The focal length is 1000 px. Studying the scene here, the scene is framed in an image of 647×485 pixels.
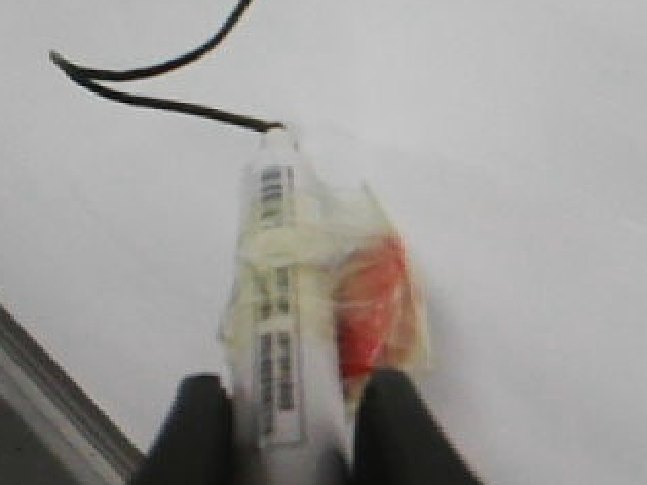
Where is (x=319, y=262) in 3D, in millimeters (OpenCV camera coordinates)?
(-1, 3, 136)

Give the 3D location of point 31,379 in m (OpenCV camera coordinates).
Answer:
(-0.077, 0.036, 0.267)

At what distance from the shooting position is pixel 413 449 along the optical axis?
96 millimetres

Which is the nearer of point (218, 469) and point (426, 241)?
point (218, 469)

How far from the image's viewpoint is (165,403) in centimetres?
24.6

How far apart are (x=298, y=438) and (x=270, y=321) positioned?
19mm

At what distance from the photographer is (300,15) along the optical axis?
0.213m

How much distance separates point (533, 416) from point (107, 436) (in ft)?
0.368

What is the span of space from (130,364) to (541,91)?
0.405 feet

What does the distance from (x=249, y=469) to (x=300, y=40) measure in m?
0.130

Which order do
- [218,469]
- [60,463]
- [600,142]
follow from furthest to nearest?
[60,463] → [600,142] → [218,469]

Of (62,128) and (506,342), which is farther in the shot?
(62,128)

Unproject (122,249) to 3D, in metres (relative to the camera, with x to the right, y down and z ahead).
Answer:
(-0.050, 0.002, 0.248)

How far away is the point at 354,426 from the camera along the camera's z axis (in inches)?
4.40

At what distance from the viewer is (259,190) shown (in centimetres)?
14.9

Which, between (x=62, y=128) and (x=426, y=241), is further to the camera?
(x=62, y=128)

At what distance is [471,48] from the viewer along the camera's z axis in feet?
0.636

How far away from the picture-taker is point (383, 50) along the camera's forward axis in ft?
0.669

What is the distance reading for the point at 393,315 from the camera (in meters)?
0.153

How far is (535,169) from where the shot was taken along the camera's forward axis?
19.0cm

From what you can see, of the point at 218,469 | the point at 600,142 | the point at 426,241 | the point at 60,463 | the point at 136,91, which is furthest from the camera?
the point at 60,463

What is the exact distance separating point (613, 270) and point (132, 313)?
0.390ft

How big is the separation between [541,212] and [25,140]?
14.0 centimetres
